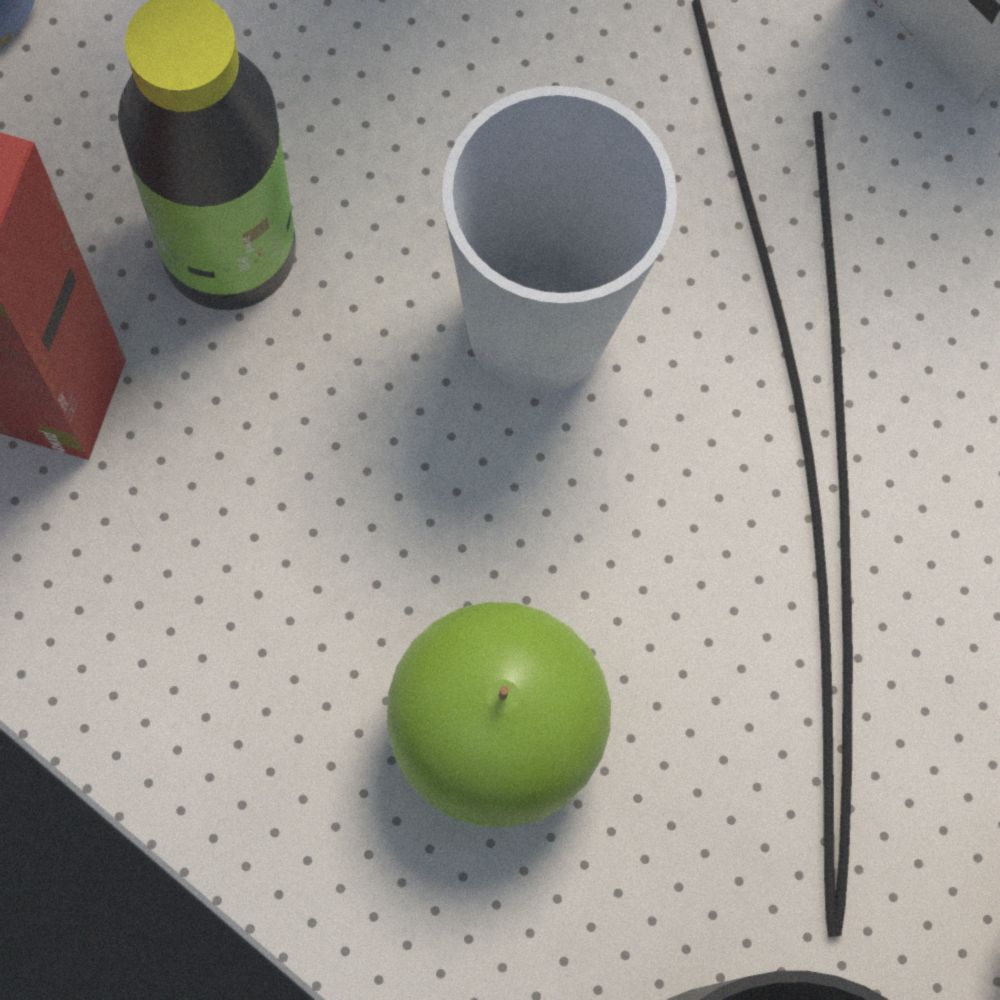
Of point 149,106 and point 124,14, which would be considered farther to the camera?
point 124,14

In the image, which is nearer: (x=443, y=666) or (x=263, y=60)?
(x=443, y=666)

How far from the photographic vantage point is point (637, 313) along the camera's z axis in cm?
69.3

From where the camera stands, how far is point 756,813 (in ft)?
2.128

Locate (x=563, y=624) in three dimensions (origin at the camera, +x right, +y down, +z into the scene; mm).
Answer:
(19, 38, 616)

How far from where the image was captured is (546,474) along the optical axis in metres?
0.676

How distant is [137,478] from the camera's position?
0.670 metres

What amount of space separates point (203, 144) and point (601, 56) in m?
0.195

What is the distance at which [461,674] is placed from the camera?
0.594 metres

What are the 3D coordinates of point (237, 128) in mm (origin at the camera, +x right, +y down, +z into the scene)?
(-75, -107, 578)

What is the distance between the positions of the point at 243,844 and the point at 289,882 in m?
0.019

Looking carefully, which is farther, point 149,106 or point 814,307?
point 814,307

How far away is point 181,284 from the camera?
2.220 feet

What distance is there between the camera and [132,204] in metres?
0.696

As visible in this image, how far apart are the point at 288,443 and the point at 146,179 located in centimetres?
11.4

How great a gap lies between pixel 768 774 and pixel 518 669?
10.7 cm

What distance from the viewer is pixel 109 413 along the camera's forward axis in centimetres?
67.6
